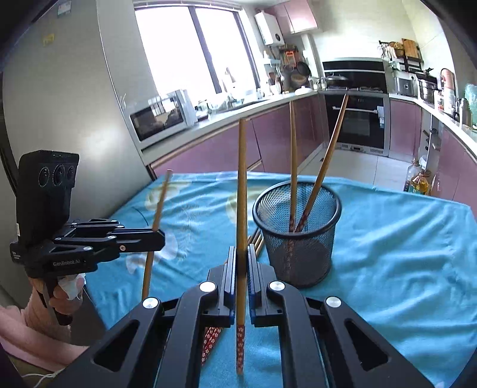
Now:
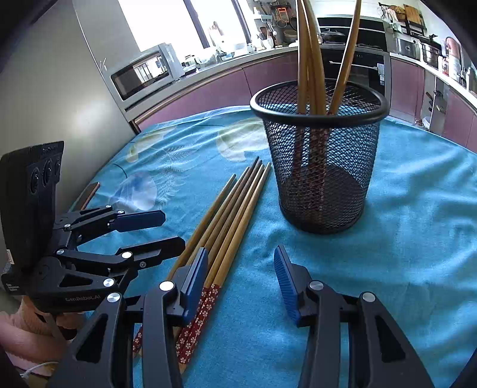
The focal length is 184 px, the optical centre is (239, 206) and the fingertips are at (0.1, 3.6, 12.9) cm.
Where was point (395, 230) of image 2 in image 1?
[351, 286]
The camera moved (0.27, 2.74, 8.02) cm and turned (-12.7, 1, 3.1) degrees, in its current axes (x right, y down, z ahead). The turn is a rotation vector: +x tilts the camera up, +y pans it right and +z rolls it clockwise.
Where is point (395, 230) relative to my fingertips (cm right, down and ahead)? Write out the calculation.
Same point in image 1: (351, 286)
Lens distortion: too large to triangulate
Depth by eye ≈ 11.2 cm
Right of the camera ≈ 13.2 cm
Down from the camera ≈ 2.0 cm
From the fingertips = (right, down, depth) − fingertips = (13.2, 2.0, 11.2) − (0.1, 3.6, 12.9) = (13.1, -1.6, -1.7) cm
Between the fingers? no
